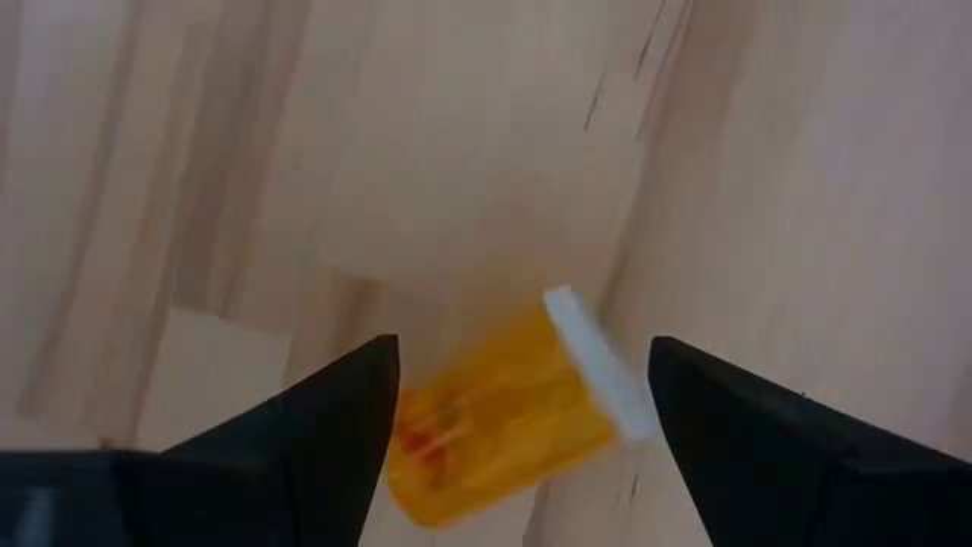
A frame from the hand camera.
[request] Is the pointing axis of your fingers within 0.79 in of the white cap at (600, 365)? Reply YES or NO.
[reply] NO.
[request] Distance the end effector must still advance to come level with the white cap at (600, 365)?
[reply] About 0.043 m.
